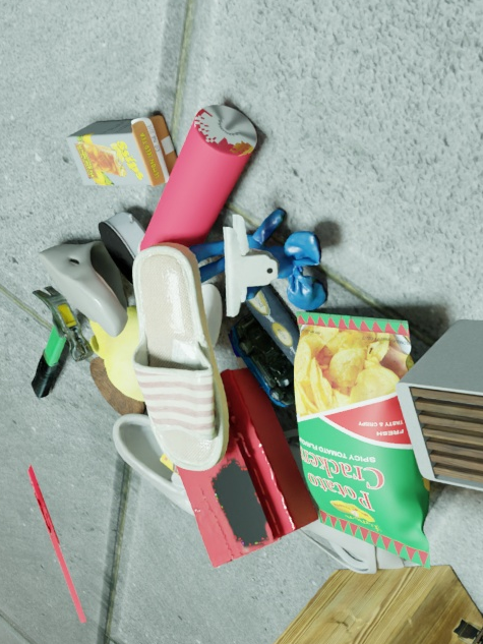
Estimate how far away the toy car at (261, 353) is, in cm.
111.7
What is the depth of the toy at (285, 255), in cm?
101.9
